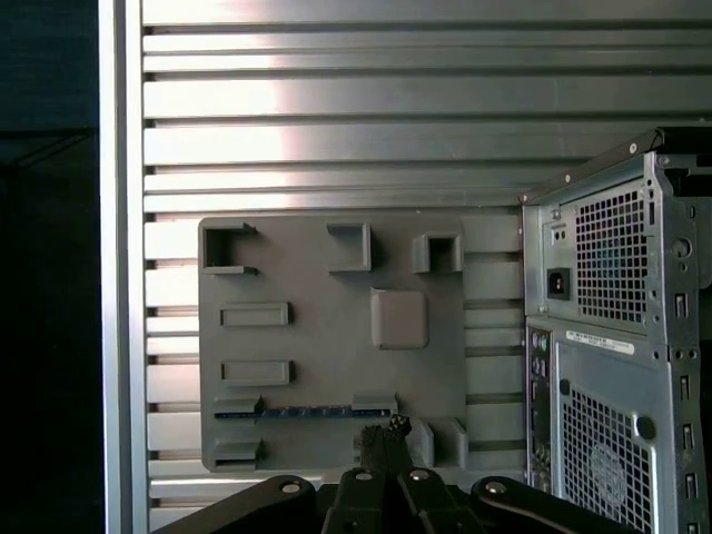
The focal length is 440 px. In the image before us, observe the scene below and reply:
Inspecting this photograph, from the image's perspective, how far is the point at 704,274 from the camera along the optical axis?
0.203 metres

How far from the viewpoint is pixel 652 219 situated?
209 millimetres

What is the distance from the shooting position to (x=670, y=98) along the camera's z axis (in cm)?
37.5

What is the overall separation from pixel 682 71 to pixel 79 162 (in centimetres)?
126.2

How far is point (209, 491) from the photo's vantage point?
1.192ft

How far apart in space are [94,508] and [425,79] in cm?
130.3

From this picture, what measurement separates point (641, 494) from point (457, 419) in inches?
6.04

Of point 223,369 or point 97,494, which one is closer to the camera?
point 223,369

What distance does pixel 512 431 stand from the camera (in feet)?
1.211

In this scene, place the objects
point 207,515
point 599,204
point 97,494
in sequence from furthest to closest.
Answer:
point 97,494 > point 599,204 > point 207,515

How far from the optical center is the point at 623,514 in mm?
237

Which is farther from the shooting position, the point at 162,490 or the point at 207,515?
the point at 162,490

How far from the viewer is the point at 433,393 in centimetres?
36.2

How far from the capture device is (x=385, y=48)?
0.372m

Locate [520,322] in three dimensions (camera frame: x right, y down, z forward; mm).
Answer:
(140, 41, 371)

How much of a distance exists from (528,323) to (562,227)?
0.265 feet

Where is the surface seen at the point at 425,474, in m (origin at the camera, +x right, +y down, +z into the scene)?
(0.018, 0.052, 0.113)

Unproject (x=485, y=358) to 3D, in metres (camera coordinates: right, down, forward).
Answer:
(0.110, 0.072, 0.370)

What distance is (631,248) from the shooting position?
24.8 cm

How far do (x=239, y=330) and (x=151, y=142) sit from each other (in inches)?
6.90

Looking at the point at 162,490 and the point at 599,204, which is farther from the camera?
the point at 162,490

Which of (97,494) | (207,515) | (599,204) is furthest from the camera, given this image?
(97,494)

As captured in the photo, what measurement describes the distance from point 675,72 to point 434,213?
0.795 ft
